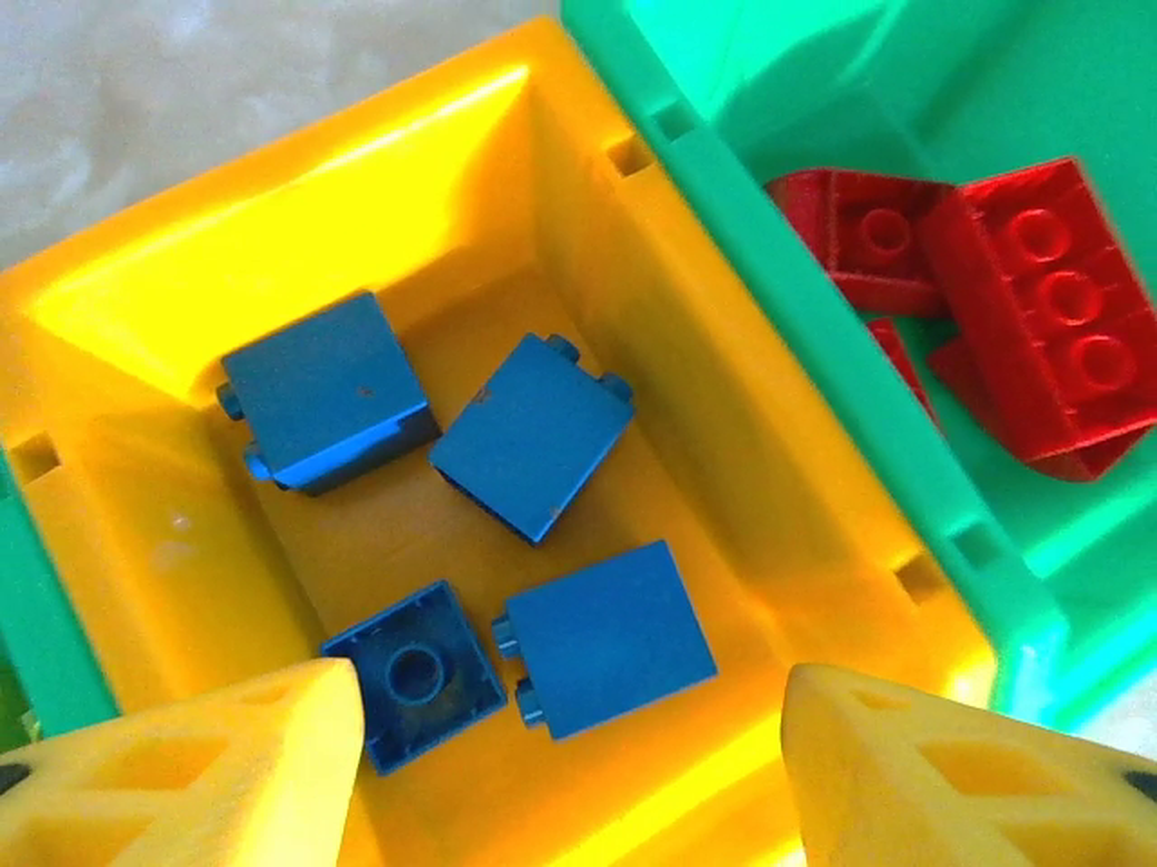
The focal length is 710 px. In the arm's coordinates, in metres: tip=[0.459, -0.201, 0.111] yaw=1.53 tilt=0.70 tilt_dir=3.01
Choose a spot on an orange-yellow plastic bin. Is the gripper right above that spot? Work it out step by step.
Orange-yellow plastic bin: pixel (492, 194)
Where the gripper would land: (551, 668)
Error right in the image: about -0.015 m
Error up in the image: about 0.103 m
Image right, in the arm's axes = (cos(yaw), sin(yaw)) = (cos(1.53), sin(1.53)) = (0.041, 0.999)
Image up, in the arm's axes = (-sin(yaw), cos(yaw)) = (-0.999, 0.041)
Move = error right * image right + error up * image up = -0.015 * (0.041, 0.999) + 0.103 * (-0.999, 0.041) = (-0.104, -0.011) m
Target = tip + move = (0.459, -0.201) + (-0.104, -0.011) = (0.355, -0.212) m
Distance to move = sqrt((-0.104)^2 + (-0.011)^2) = 0.105 m
Lined up (within 0.02 m)? 0.105 >= 0.02, so no
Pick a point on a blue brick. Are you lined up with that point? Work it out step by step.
Blue brick: pixel (427, 678)
Where the gripper would land: (551, 668)
Error right in the image: about -0.027 m
Error up in the image: about -0.003 m
Image right, in the arm's axes = (cos(yaw), sin(yaw)) = (cos(1.53), sin(1.53)) = (0.041, 0.999)
Image up, in the arm's axes = (-sin(yaw), cos(yaw)) = (-0.999, 0.041)
Move = error right * image right + error up * image up = -0.027 * (0.041, 0.999) + (-0.003) * (-0.999, 0.041) = (0.002, -0.027) m
Target = tip + move = (0.459, -0.201) + (0.002, -0.027) = (0.461, -0.228) m
Distance to move = sqrt(0.002^2 + (-0.027)^2) = 0.027 m
Lined up (within 0.02 m)? 0.027 >= 0.02, so no
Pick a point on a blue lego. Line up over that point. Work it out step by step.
Blue lego: pixel (328, 392)
Where the gripper would land: (551, 668)
Error right in the image: about -0.050 m
Error up in the image: about 0.059 m
Image right, in the arm's axes = (cos(yaw), sin(yaw)) = (cos(1.53), sin(1.53)) = (0.041, 0.999)
Image up, in the arm's axes = (-sin(yaw), cos(yaw)) = (-0.999, 0.041)
Move = error right * image right + error up * image up = -0.050 * (0.041, 0.999) + 0.059 * (-0.999, 0.041) = (-0.061, -0.048) m
Target = tip + move = (0.459, -0.201) + (-0.061, -0.048) = (0.398, -0.249) m
Distance to move = sqrt((-0.061)^2 + (-0.048)^2) = 0.078 m
Lined up before moving (within 0.02 m)? 0.078 >= 0.02, so no
